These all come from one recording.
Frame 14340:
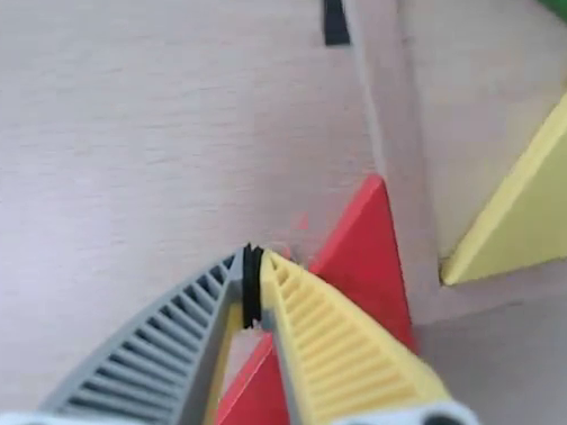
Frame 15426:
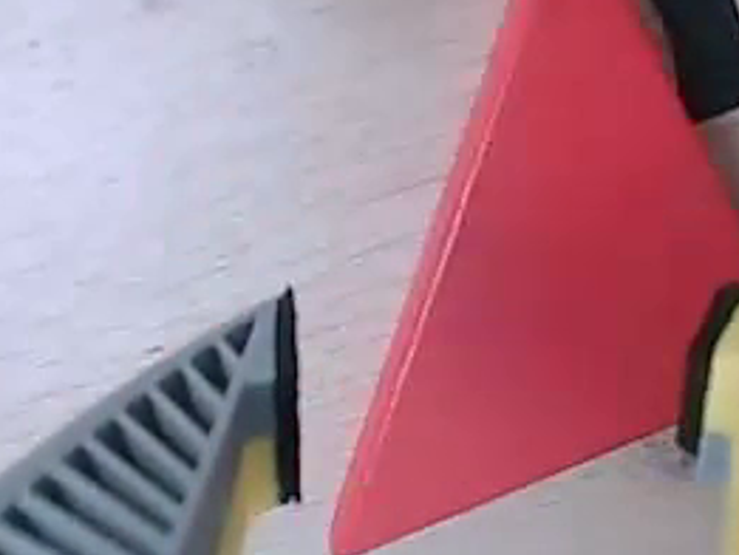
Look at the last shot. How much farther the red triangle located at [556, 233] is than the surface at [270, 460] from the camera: 3.4 centimeters.
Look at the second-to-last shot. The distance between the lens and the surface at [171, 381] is 8.5 centimeters.
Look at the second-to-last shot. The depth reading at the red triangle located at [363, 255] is 14.3 centimeters.
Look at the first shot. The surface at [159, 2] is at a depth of 12.1 centimeters.
